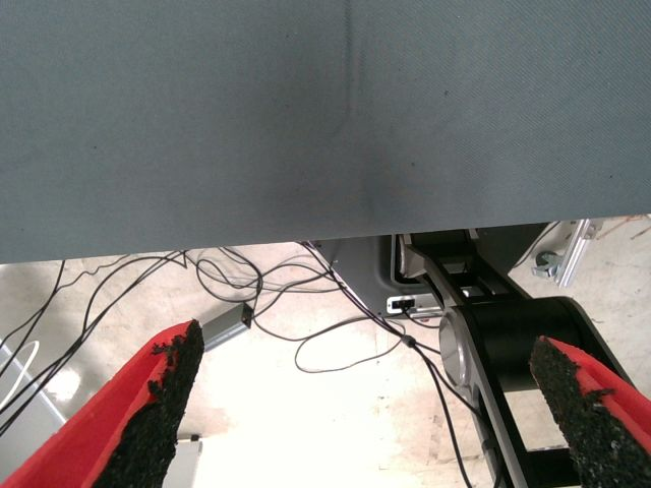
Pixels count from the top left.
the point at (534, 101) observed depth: 18.8 cm
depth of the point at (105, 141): 18.4 cm
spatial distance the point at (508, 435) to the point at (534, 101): 34.2 cm
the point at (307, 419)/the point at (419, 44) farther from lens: the point at (307, 419)
